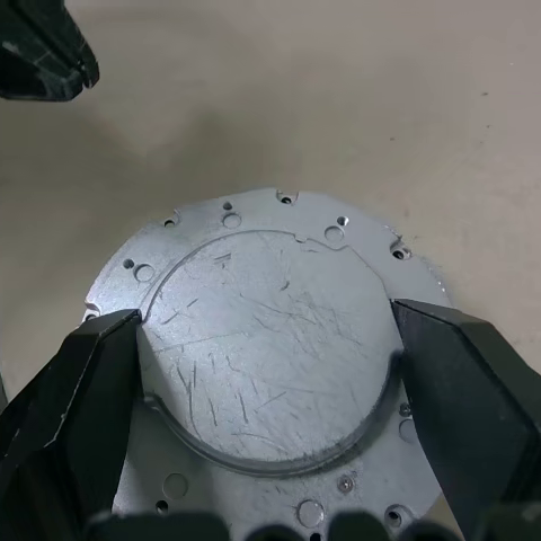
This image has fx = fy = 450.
(1) Give your best guess for how wide the round scratched lid is.
Solution: Around 6.5 cm.
(2) The round scratched lid is how far from the camera?
Solution: Around 9.8 cm.
